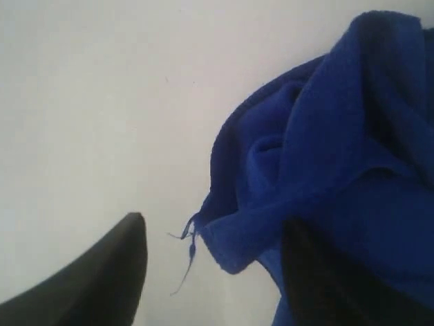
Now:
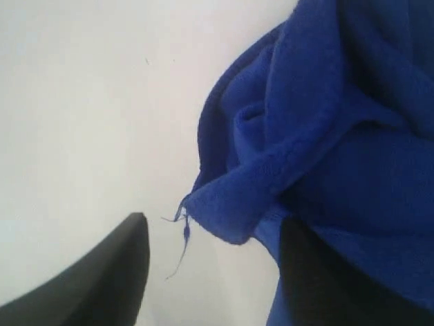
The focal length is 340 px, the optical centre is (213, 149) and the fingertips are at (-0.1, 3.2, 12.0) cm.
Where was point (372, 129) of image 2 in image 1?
[383, 175]
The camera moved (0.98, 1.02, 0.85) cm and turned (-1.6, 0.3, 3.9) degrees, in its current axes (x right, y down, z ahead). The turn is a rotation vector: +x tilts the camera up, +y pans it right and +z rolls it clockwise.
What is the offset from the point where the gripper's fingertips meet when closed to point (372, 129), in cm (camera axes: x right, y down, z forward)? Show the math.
In image 1: (383, 175)
Lens distortion: small
With the camera's turn undone = (383, 175) rotated by (1.6, -0.3, -3.9) degrees = (382, 154)
Disparity in y = 154 - 129 = 25 px
Pixels from centre = 154 - 149 = 5 px
Depth = (focal length * move down - pixels from centre * move ahead) / disparity = (340 * 1.02 - 5 * 0.85) / 25 = (346.8 - 4.25) / 25 = 342.55 / 25 = 13.7 cm
Right of the camera = (x - centre x) * depth / focal length = (372 - 213) * 13.7 / 340 = 6.4 cm
Down from the camera = (y - centre y) * depth / focal length = (129 - 149) * 13.7 / 340 = -0.8 cm
From the fingertips = (right, down, depth) - fingertips = (6.4, -0.8, 13.7) - (-0.1, 3.2, 12.0) = (6.5, -4.0, 1.7) cm
Would the fingertips close on that exact spot? no
